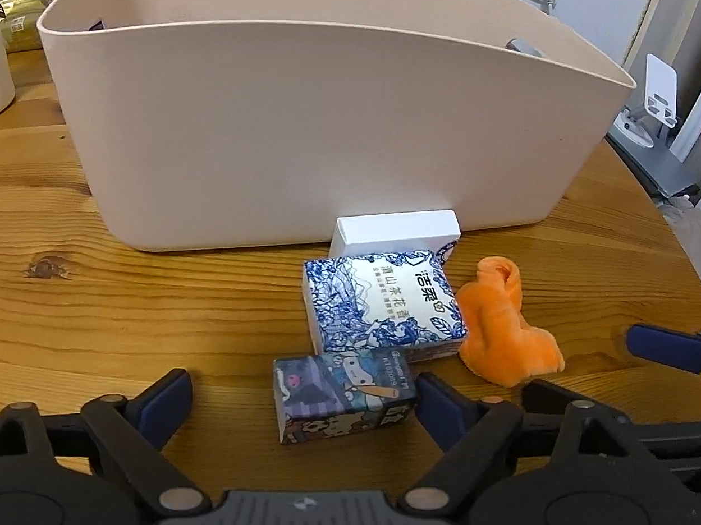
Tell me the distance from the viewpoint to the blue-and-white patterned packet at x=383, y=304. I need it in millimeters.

167 mm

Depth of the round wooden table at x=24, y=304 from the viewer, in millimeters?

170 mm

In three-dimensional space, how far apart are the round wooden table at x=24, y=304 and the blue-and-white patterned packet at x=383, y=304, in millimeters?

168 mm

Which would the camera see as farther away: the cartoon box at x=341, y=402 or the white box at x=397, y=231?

the white box

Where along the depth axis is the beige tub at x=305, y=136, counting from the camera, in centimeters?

14.3 cm

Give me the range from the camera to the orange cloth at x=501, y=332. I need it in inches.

6.4 in

